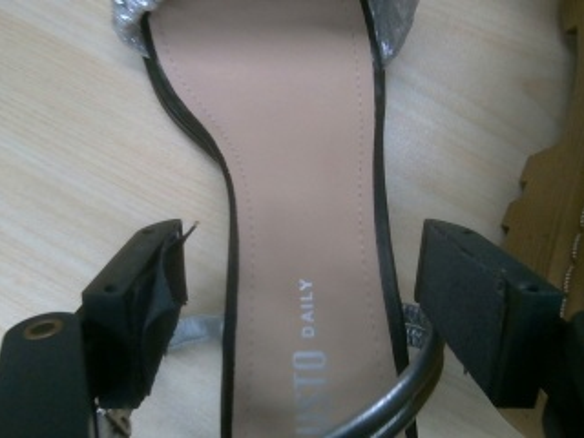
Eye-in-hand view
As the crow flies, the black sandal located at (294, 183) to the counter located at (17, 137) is 117 millimetres.
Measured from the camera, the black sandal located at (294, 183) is 133 millimetres away.
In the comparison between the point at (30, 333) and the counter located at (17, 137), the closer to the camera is the point at (30, 333).
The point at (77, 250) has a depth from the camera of 153 millimetres.
